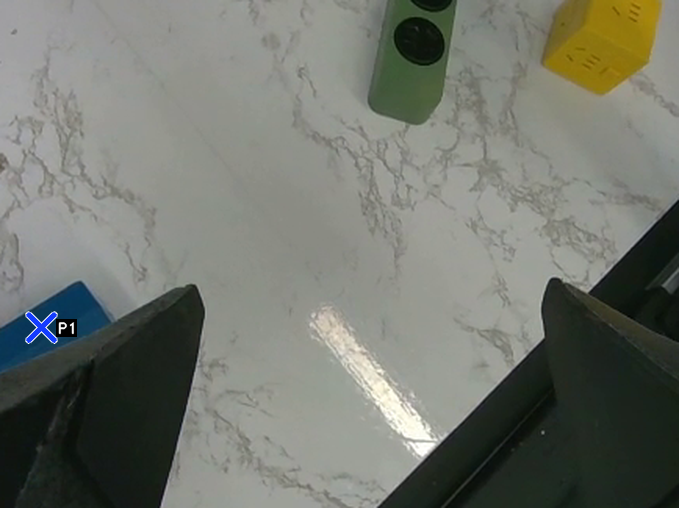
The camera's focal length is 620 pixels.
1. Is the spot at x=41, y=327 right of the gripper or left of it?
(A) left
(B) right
A
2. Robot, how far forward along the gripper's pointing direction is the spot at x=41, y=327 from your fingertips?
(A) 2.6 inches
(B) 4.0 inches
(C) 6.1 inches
A
